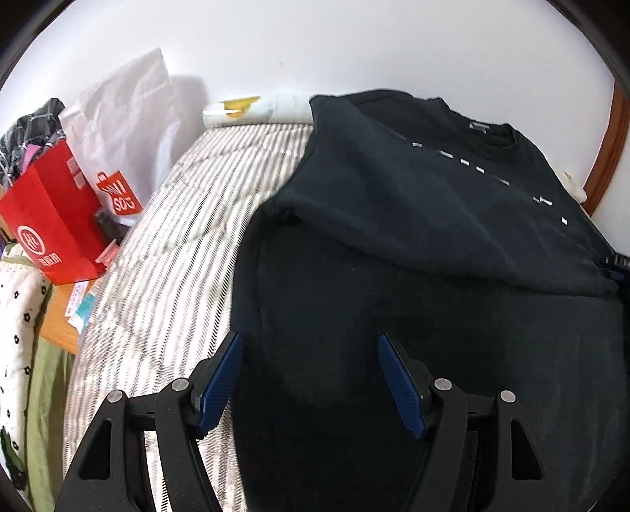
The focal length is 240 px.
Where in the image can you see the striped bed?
[164, 253]

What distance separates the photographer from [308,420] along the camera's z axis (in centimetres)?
10.0

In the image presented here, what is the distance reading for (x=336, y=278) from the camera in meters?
0.14

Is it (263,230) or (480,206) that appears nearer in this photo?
(263,230)

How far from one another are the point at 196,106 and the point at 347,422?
454mm

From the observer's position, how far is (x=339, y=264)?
14.9cm

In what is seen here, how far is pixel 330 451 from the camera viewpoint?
0.300 feet

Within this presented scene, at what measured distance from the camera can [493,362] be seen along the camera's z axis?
0.362 ft

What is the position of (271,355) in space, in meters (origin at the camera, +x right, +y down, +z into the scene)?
(-0.020, 0.042, 0.118)

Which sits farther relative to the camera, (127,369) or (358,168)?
(358,168)

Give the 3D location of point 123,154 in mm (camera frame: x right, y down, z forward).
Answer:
(-277, -175, 243)

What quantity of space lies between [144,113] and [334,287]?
0.36 m

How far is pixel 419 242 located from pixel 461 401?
4.36 inches

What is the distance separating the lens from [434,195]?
0.566 ft

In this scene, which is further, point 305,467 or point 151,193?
point 151,193

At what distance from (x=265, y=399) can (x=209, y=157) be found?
0.868ft

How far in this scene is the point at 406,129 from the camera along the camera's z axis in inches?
10.43

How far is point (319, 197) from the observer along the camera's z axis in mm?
165
